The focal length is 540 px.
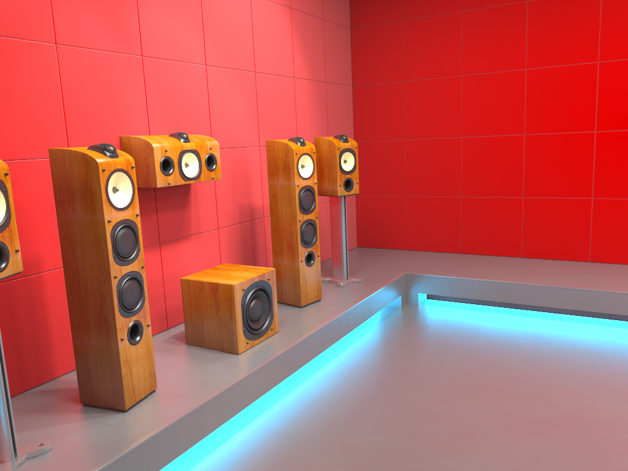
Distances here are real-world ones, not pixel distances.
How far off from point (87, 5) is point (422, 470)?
2.52m

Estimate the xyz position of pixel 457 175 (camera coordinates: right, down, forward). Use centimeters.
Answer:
(122, -51, 463)

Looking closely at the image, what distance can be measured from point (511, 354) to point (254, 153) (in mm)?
2079

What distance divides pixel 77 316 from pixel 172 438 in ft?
1.98

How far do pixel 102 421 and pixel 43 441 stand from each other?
225 mm

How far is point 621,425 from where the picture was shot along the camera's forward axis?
7.74 feet

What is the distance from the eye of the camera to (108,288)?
207 centimetres

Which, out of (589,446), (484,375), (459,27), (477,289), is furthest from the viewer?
(459,27)

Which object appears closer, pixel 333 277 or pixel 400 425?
pixel 400 425

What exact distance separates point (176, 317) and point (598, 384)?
2290mm

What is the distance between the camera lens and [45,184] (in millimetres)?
2414

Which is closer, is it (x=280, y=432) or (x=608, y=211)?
(x=280, y=432)

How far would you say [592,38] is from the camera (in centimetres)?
397

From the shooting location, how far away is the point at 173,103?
3055mm

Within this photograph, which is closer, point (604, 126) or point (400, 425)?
point (400, 425)

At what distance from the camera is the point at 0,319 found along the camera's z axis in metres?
2.27

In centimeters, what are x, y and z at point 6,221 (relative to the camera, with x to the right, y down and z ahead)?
(-98, -4, 174)

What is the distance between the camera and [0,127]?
223 centimetres

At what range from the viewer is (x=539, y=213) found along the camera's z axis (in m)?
4.35

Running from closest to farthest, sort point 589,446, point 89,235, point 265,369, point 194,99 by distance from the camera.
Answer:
point 89,235 → point 589,446 → point 265,369 → point 194,99

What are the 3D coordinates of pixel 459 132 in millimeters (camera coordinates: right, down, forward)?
(1221, -861, 4558)

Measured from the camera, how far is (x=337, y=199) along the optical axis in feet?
12.6

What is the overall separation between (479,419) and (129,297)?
64.0 inches
